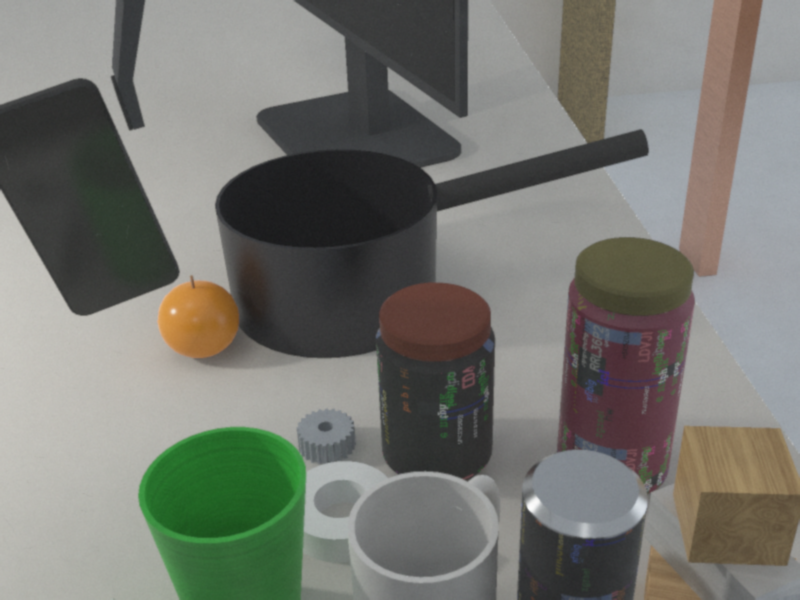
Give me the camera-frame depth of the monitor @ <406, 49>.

883 mm.

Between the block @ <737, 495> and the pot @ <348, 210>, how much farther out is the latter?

406 mm.

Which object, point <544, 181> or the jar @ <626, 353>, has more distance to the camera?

Point <544, 181>.

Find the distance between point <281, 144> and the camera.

1045 mm.

